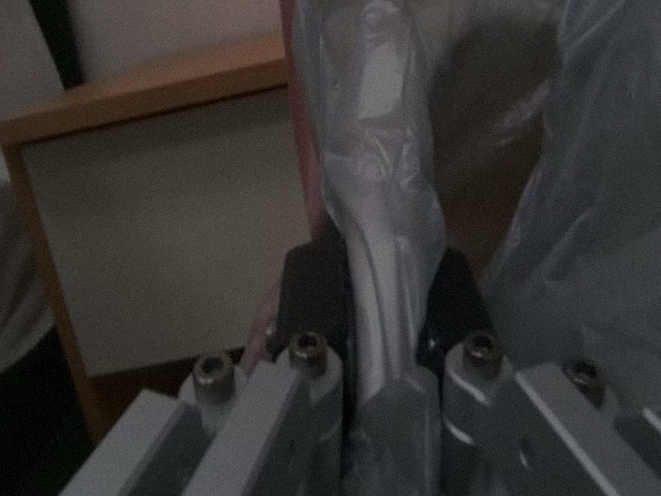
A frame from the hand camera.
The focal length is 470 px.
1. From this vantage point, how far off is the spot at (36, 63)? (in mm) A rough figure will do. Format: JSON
{"value_mm": 494}
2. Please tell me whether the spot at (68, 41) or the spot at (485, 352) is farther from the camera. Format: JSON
{"value": "spot at (68, 41)"}
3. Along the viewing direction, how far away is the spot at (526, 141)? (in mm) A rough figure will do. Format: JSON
{"value_mm": 145}
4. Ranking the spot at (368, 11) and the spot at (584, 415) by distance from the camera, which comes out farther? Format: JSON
{"value": "spot at (368, 11)"}
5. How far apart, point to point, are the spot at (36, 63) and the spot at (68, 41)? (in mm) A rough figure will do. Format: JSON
{"value_mm": 114}
